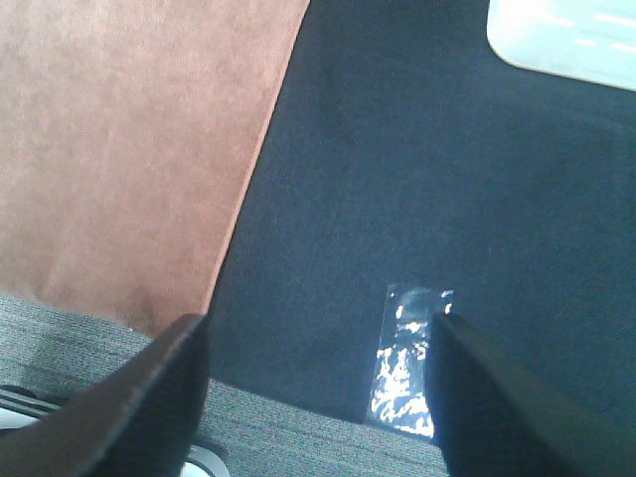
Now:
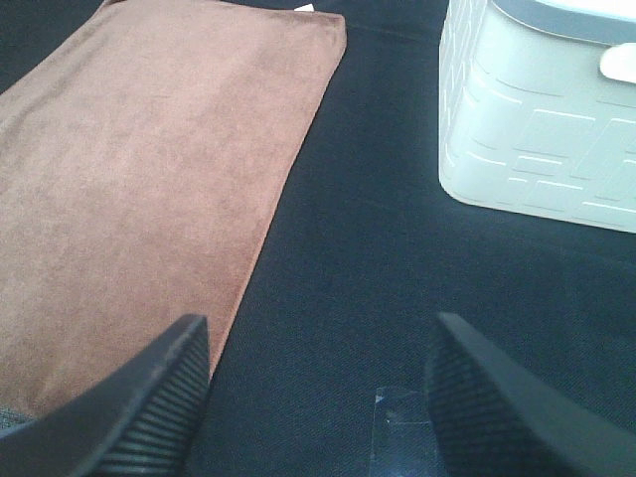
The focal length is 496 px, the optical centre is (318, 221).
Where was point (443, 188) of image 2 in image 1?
[491, 45]
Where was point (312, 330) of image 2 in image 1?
[323, 223]
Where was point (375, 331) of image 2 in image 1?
[391, 224]
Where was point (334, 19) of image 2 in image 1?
out of view
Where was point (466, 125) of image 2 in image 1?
out of view
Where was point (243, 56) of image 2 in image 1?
out of view
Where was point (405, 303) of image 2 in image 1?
[428, 193]
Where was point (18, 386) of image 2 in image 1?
[22, 279]
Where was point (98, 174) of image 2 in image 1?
[73, 26]
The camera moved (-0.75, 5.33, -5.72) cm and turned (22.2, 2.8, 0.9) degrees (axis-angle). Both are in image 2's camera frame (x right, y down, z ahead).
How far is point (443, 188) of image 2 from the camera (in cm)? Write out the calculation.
Same point in image 1: (491, 45)
Lens distortion: small
With the camera's turn undone = (491, 45) rotated by (-22.2, -2.8, -0.9) degrees = (454, 243)
Disparity in y = 243 − 188 = 55 px
Pixels from centre = 243 − 221 = 22 px
Depth = (focal length × move down − pixels from centre × move ahead) ÷ disparity = (496 × 5.33 − 22 × (-5.72)) ÷ 55 = (2643.68 − (-125.84)) ÷ 55 = 2769.52 ÷ 55 = 50.4 cm
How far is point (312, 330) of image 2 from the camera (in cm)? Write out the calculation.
Same point in image 1: (323, 223)
Lens distortion: small
With the camera's turn undone = (323, 223) rotated by (-22.2, -2.8, -0.9) degrees = (299, 426)
Disparity in y = 426 − 330 = 96 px
Pixels from centre = 426 − 221 = 205 px
Depth = (focal length × move down − pixels from centre × move ahead) ÷ disparity = (496 × 5.33 − 205 × (-5.72)) ÷ 96 = (2643.68 − (-1172.6)) ÷ 96 = 3816.28 ÷ 96 = 39.8 cm
